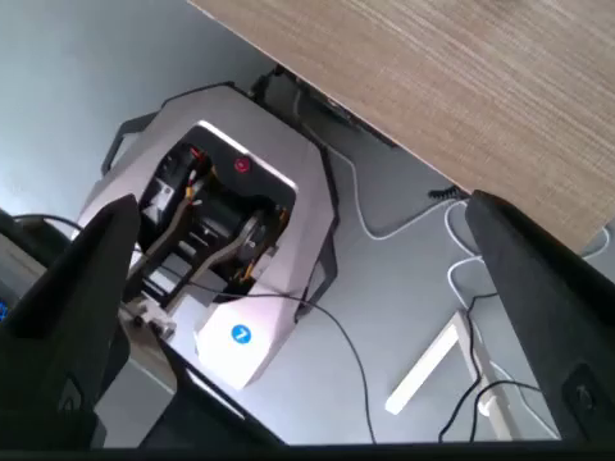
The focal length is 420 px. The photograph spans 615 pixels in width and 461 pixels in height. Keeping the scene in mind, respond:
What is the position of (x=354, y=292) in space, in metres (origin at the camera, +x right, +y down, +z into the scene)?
(0.123, 0.168, 1.152)

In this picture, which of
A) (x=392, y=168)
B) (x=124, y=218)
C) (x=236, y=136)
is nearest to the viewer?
(x=124, y=218)

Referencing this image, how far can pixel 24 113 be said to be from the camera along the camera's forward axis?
119.4 cm

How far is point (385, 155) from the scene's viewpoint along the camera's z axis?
1056mm

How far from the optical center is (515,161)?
12.48 inches

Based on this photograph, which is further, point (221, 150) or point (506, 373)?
point (506, 373)

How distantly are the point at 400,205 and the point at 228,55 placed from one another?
58.1 cm

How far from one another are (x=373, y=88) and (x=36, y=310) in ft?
0.949

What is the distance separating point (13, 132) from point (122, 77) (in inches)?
16.57

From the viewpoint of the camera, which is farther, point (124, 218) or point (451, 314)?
point (451, 314)

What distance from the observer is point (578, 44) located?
11.60 inches

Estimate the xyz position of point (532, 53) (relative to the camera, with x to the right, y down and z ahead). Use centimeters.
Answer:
(15.3, -12.2, 29.9)

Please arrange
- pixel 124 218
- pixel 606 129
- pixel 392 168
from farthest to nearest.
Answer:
1. pixel 392 168
2. pixel 606 129
3. pixel 124 218

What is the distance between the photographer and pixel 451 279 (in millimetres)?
1096

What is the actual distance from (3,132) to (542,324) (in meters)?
1.539

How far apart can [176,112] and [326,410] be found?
0.926 meters

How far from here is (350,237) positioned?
3.677 ft

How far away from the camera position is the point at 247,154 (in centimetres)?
83.7

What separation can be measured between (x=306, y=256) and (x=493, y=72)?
1.959 feet

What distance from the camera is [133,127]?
3.060ft

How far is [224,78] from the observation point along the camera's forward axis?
1076mm

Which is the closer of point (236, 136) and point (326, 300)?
point (236, 136)

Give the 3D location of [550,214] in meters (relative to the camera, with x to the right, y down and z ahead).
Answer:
(0.176, -0.012, 0.322)
